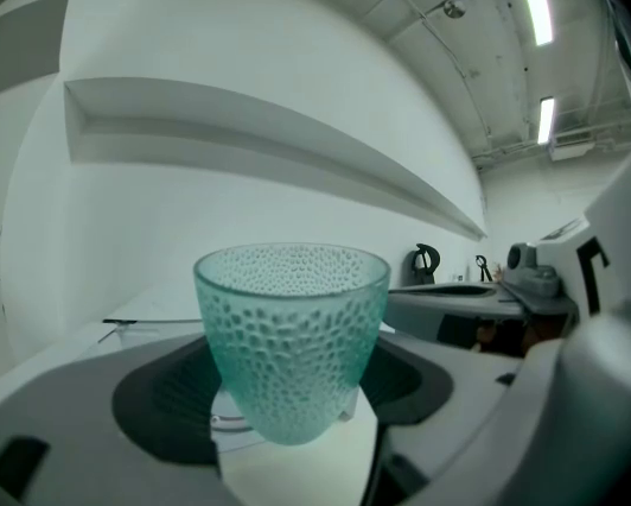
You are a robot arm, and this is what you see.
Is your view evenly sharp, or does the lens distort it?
The lens gives a strong wide-angle distortion that makes the straight lines of the room look curved.
Kindly provide the distance between pixel [399, 315] and the point located at [422, 264]. (in meters) Leave out the unit.
1.111
Give me the depth of the point located at [422, 264]. (in meters) Leave out the unit.
1.052
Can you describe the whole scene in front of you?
A translucent, pale teal cup with a bumpy texture stands close to the camera, with grey and black gripper parts around it. Behind it is a white wall with a long recessed niche, and some dark and grey items sit on a surface off to the right. Bright strip lights hang from a white ceiling with exposed pipes.
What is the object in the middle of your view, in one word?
Glass
